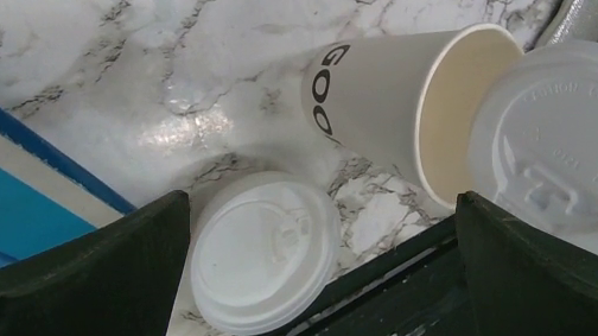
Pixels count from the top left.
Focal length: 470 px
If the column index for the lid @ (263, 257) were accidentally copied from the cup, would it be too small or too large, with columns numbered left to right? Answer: Too large.
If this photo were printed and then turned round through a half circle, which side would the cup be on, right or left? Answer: Left.
